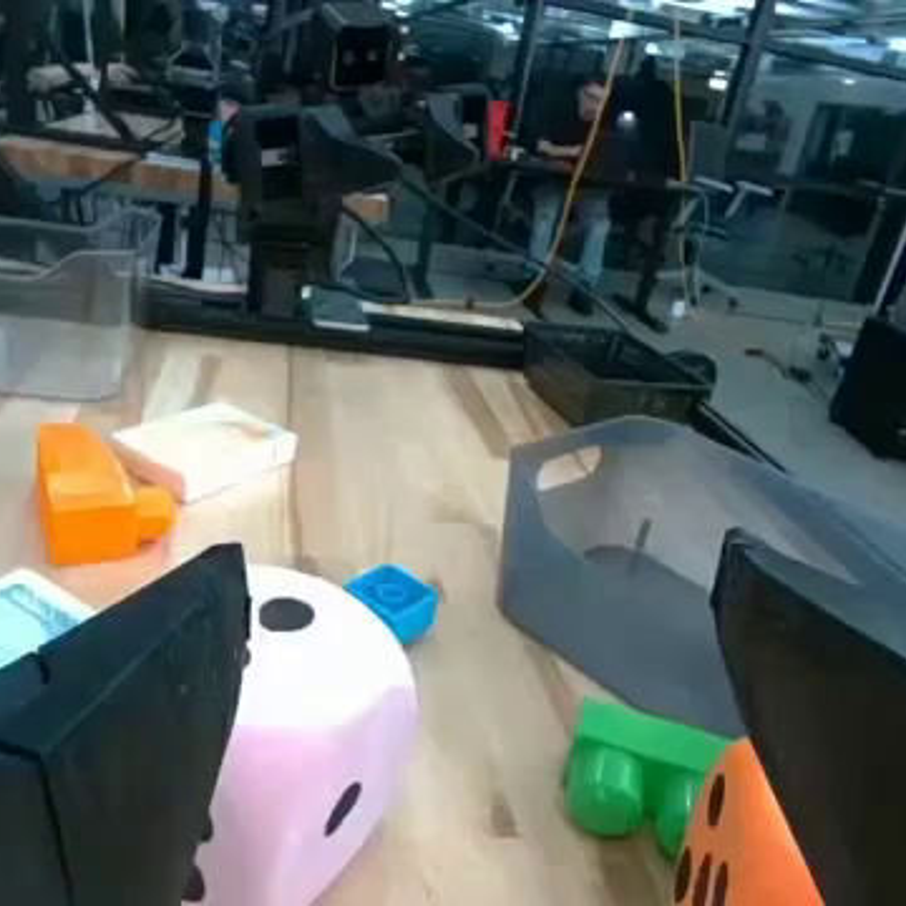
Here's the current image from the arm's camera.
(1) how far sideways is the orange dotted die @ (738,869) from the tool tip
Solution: For the orange dotted die @ (738,869): 0.072 m to the right.
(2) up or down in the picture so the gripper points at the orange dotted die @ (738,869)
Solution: Shift down, then it points at the orange dotted die @ (738,869).
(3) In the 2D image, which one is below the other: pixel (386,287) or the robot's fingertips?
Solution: In the 2D image, the robot's fingertips are below pixel (386,287).
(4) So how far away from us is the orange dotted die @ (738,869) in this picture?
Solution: That's 0.211 m.
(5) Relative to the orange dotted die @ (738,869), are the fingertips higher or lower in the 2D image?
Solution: In the 2D image, the fingertips appear higher than the orange dotted die @ (738,869).
